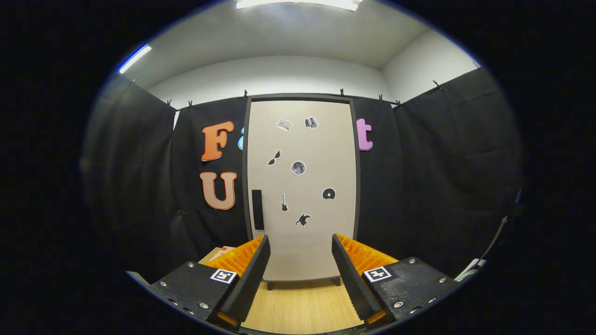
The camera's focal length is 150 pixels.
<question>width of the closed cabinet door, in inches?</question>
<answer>16.1</answer>
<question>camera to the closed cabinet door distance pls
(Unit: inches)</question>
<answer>20.1</answer>
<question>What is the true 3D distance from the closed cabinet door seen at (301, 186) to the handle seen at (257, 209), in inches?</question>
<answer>6.7</answer>
